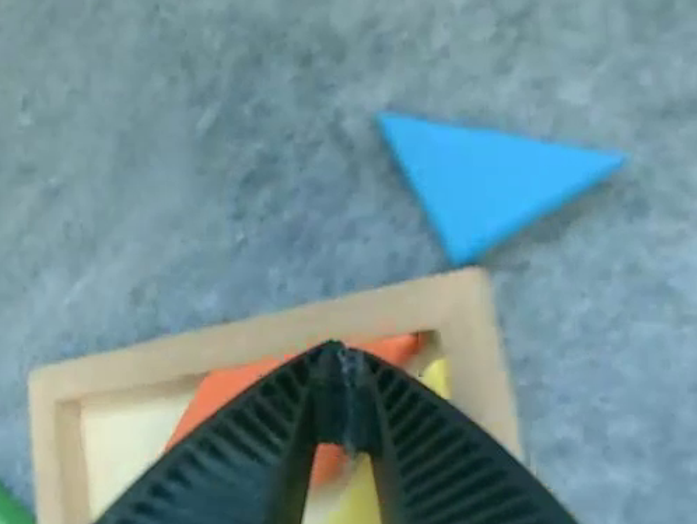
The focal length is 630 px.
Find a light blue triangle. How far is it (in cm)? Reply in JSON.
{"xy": [493, 177], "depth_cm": 13.0}
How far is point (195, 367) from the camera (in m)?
0.16
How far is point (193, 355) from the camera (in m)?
0.16
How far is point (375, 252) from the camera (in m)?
0.15
